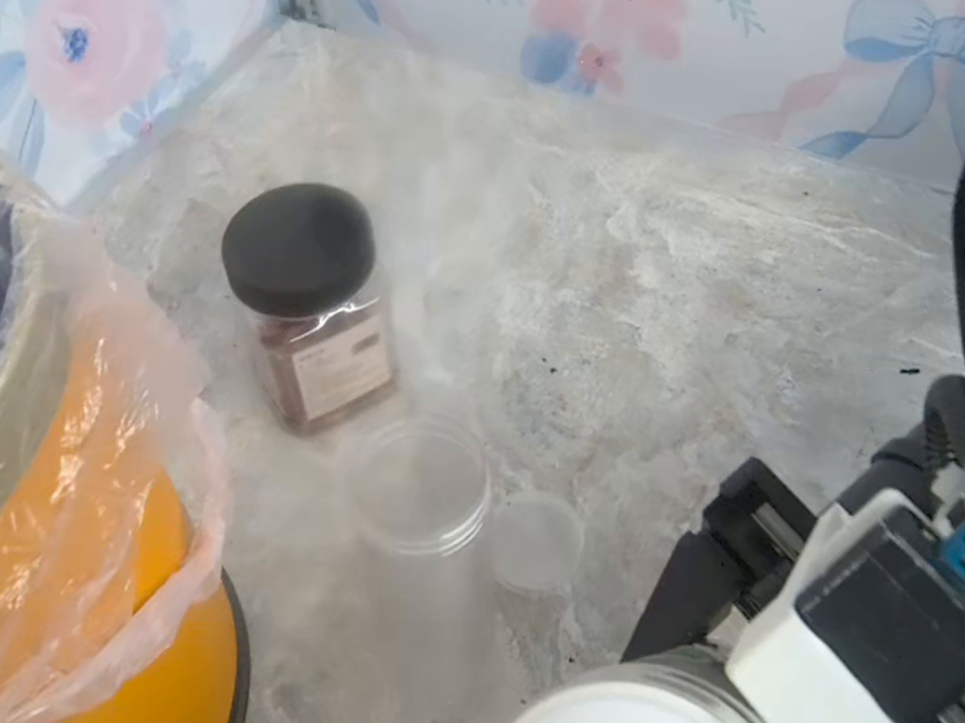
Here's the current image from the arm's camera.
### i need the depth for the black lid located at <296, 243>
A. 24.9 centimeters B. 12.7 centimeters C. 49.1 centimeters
C

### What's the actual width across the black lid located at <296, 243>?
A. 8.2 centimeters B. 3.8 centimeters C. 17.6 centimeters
A

